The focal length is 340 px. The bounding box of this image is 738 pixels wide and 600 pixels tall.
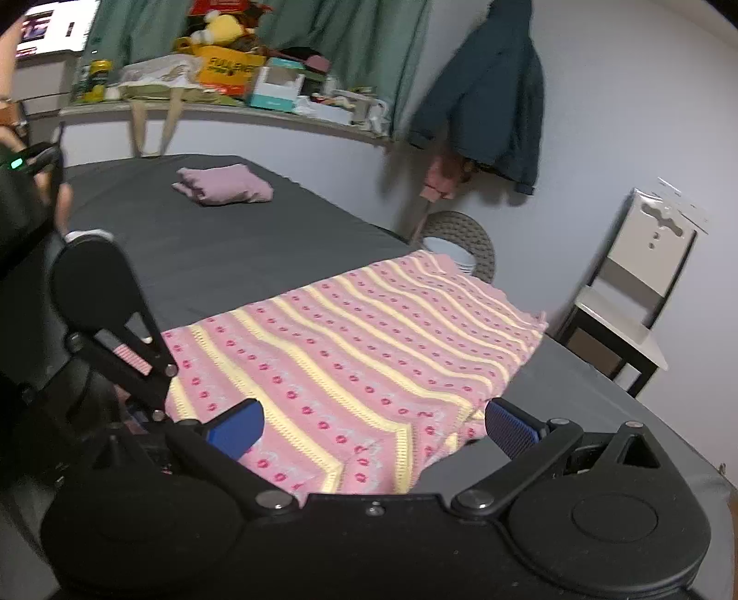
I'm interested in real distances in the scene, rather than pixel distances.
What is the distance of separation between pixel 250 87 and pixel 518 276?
1452mm

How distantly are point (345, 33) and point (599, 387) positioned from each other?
170.5 cm

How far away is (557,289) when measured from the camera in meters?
1.49

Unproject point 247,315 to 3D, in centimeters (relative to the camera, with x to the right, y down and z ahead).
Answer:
(-14.2, -0.5, 36.0)

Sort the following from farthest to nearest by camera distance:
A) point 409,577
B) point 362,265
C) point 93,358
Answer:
point 362,265 → point 93,358 → point 409,577

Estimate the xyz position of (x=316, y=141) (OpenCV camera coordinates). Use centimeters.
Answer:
(-21.8, -63.9, 110.7)

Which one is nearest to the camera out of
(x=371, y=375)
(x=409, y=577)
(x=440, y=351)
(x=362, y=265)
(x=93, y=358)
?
(x=409, y=577)

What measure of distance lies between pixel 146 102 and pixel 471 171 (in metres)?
1.31

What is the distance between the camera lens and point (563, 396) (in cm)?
42.3

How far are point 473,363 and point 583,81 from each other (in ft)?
5.11

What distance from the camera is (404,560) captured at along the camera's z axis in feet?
0.14

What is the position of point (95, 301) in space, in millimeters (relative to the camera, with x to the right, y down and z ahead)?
(-119, -8, 109)

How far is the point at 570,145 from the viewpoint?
1.24m

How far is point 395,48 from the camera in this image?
109.0 centimetres

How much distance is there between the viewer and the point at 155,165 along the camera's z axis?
672 millimetres

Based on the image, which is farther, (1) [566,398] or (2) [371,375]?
(1) [566,398]

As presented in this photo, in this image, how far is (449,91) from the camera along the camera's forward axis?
1035 mm

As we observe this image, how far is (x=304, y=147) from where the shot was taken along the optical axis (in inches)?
42.65

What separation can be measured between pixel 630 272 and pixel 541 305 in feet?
1.64

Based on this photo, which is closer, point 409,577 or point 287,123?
point 409,577

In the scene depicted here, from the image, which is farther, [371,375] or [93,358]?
[371,375]

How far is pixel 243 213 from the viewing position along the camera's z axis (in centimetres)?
58.3

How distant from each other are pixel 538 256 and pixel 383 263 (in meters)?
1.24
